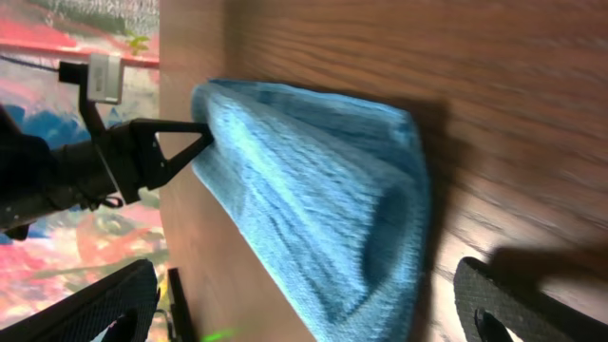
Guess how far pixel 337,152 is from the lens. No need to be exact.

12 cm

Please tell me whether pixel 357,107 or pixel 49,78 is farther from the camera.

pixel 49,78

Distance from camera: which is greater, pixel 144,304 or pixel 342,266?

pixel 342,266

